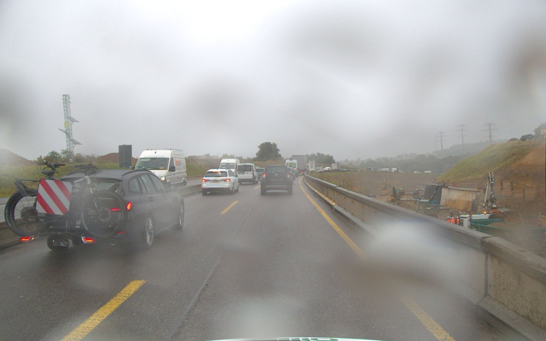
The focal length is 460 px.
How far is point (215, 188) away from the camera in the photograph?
985 inches

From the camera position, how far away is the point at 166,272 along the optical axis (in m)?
6.92

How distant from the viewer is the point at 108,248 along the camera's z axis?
6921 millimetres

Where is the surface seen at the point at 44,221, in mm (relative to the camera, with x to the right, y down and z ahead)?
(-3307, 729, 6517)

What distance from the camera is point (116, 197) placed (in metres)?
7.06

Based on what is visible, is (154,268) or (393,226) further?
(393,226)

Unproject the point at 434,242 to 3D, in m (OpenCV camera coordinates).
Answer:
(2.23, 1.01, 6.50)

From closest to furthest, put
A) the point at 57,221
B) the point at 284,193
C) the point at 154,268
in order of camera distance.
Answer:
the point at 57,221, the point at 154,268, the point at 284,193

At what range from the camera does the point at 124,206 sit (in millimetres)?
7297

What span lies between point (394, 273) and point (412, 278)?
26cm

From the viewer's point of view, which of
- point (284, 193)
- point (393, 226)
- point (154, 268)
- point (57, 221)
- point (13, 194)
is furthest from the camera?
point (284, 193)

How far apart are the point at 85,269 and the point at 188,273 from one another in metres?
1.51

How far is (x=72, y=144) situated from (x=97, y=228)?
124 cm

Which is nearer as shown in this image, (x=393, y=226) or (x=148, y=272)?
(x=148, y=272)

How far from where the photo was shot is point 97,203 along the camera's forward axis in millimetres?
6910

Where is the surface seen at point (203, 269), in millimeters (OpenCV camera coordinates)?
(-1117, 1468, 6916)

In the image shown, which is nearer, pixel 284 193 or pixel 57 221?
pixel 57 221

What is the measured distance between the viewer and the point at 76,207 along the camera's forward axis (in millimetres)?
6693

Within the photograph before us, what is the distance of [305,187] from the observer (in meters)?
31.0

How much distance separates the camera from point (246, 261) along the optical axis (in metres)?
7.59

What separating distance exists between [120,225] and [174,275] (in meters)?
1.14

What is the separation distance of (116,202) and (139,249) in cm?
82

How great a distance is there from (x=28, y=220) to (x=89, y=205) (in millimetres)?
861
